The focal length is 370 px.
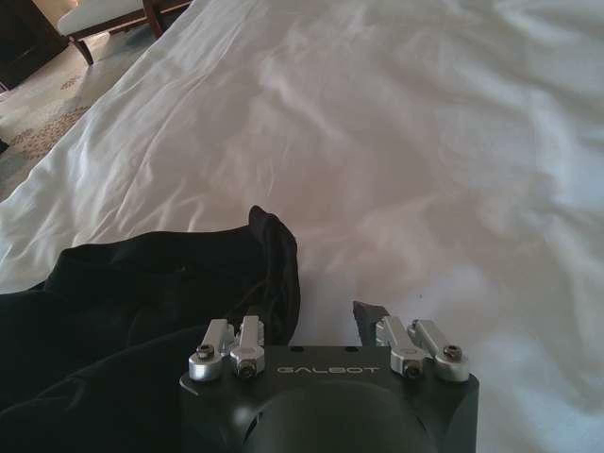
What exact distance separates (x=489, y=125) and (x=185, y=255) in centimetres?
26.6

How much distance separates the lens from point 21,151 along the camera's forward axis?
102.94 inches

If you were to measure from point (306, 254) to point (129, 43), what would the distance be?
382.8 centimetres

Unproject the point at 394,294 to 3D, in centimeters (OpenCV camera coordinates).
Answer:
(6.0, 4.1, 23.0)

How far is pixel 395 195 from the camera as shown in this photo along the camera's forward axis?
0.950 ft

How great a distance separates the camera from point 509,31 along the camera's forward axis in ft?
1.15

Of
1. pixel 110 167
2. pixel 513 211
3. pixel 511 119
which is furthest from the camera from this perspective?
pixel 110 167

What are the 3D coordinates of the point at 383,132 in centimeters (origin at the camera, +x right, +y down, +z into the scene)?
(7.7, -8.7, 33.3)

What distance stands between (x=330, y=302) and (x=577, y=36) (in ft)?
1.02

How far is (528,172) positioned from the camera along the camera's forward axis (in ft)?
0.87

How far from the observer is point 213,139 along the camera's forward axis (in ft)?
1.35

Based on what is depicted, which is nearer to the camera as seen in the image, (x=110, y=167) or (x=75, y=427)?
(x=75, y=427)

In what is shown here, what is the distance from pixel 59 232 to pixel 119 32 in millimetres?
4174

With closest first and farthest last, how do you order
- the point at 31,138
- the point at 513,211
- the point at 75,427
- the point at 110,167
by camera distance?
the point at 75,427 < the point at 513,211 < the point at 110,167 < the point at 31,138

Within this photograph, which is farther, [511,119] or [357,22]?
[357,22]

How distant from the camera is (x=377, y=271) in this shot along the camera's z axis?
245 millimetres

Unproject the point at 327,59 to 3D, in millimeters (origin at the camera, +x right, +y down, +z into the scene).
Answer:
(33, -198, 431)

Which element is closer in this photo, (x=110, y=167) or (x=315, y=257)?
(x=315, y=257)

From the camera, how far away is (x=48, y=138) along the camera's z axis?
257.6 centimetres

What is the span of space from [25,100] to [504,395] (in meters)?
4.34

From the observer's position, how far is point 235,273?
0.28m

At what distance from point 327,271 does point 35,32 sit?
205.92 inches

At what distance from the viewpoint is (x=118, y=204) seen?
1.311 ft
